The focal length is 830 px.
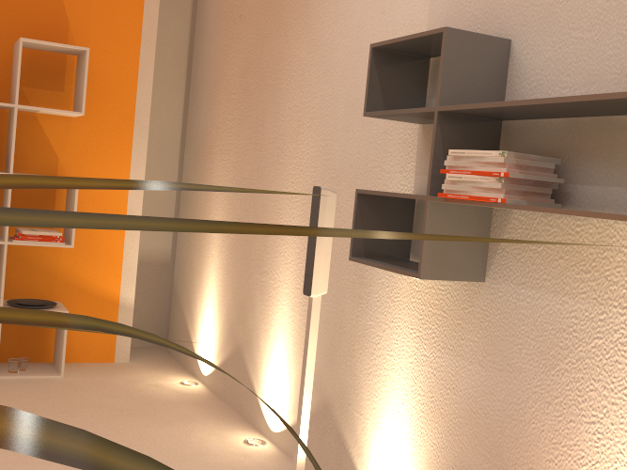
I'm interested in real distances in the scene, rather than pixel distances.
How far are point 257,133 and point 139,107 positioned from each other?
120cm

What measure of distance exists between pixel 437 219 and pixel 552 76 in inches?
21.7

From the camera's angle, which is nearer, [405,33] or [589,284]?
[589,284]

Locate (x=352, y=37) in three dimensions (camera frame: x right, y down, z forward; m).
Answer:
(0.18, -0.88, 3.69)

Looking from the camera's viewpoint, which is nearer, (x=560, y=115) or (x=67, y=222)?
(x=67, y=222)

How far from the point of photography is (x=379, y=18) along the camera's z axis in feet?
11.4

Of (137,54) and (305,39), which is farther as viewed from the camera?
(137,54)

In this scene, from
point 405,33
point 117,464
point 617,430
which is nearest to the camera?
point 117,464

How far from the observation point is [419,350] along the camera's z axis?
3.05 meters

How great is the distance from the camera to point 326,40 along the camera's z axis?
12.9 feet

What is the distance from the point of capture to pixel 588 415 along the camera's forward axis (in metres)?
2.28

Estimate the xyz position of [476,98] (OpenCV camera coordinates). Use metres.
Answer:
(0.52, -0.43, 2.65)

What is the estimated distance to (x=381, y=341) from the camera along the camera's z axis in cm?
331

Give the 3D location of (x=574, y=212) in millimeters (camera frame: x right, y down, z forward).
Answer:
(632, -54, 2018)

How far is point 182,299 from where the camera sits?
5799 millimetres

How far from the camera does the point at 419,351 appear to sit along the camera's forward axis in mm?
3055

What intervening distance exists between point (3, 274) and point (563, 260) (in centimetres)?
354

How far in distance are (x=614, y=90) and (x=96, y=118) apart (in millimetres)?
3867

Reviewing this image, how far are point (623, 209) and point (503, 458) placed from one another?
88 centimetres

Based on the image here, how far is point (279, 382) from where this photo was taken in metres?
4.19

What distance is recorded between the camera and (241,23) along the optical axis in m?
5.05

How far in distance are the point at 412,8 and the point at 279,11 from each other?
4.62 ft

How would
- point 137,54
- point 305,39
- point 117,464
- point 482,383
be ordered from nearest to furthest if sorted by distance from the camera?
1. point 117,464
2. point 482,383
3. point 305,39
4. point 137,54
